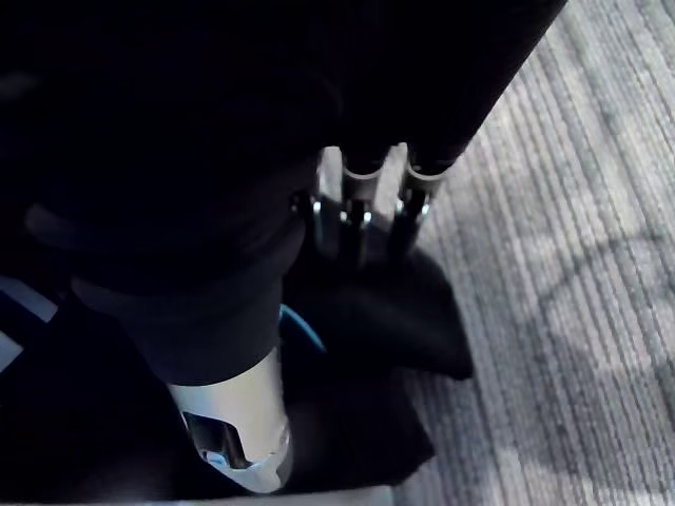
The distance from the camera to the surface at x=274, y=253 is 2.9 inches.
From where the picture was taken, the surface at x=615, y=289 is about 8.7 inches away.
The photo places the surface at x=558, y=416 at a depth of 8.9 inches.
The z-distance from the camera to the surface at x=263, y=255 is 2.8 inches.
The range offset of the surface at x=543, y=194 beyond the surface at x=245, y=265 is 7.0 inches.
